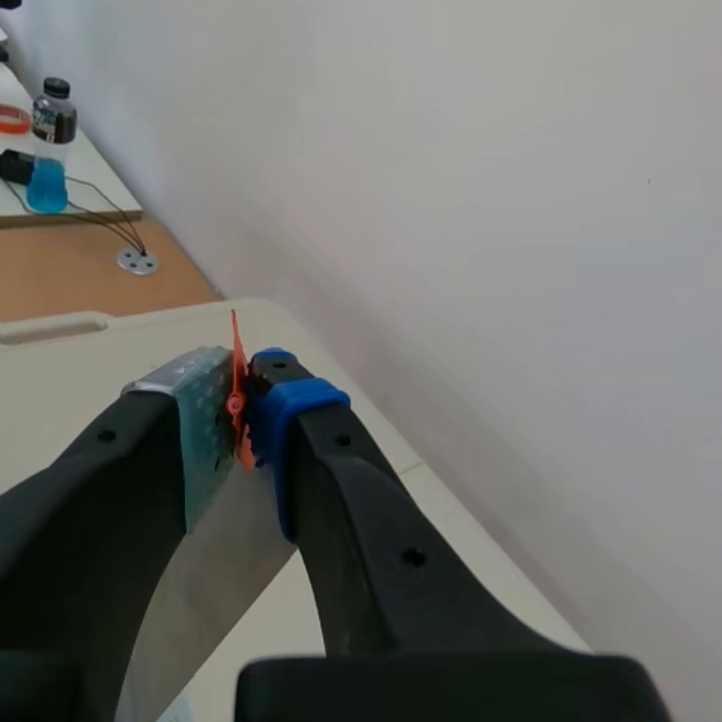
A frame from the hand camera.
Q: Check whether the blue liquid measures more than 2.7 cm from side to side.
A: yep
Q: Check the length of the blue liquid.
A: 9.2 cm
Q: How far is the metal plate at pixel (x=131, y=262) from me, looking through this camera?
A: 102.2 cm
